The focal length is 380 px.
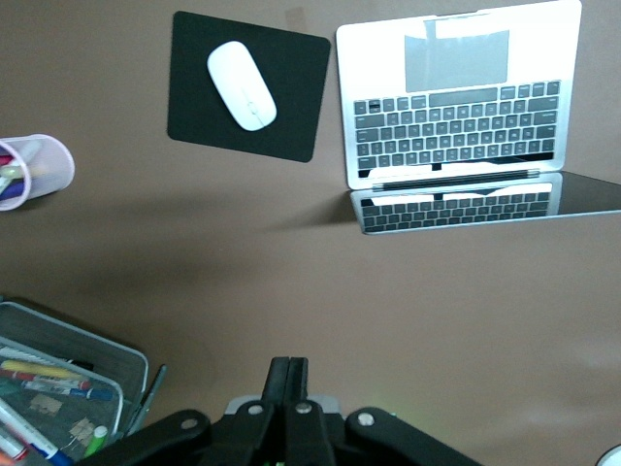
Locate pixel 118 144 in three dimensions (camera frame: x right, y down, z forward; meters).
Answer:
(-0.274, -0.131, 0.526)

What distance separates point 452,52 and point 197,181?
0.38m

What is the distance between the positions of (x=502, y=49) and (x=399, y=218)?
28.3cm

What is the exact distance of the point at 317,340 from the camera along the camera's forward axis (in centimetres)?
62.3

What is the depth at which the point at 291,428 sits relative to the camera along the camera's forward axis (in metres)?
0.10

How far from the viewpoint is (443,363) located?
0.63m

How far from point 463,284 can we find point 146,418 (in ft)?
1.99

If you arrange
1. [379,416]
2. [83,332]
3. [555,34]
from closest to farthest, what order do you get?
[379,416] < [555,34] < [83,332]

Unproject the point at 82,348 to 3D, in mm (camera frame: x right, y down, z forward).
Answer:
(-363, 175, 587)

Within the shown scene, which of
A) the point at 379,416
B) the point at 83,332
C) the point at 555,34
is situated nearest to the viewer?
the point at 379,416

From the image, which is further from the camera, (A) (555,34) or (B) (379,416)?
(A) (555,34)

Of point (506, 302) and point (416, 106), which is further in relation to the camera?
point (506, 302)

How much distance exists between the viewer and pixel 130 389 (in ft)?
2.01

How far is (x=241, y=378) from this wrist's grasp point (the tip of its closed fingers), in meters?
0.53

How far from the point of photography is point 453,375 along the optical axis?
64.2 centimetres

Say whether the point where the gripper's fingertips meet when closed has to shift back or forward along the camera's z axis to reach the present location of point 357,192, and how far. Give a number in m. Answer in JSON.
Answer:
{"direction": "forward", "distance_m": 0.363}

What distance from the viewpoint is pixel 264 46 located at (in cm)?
48.5

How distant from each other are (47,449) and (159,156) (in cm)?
47.0

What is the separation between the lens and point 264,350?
24.81 inches

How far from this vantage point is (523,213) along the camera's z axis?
0.35m

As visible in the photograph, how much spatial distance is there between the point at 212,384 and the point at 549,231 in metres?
0.60

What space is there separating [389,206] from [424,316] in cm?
25.2

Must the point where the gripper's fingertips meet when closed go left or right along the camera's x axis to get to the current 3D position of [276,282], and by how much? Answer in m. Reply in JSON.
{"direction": "left", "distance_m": 0.048}

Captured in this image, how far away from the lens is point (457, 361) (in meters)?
0.63

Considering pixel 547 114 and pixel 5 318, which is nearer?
pixel 547 114

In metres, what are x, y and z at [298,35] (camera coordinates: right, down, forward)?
(-0.020, -0.259, 0.481)

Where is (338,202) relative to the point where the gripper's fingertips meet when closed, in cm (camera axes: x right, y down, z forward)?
(4.6, -11.3, 38.5)
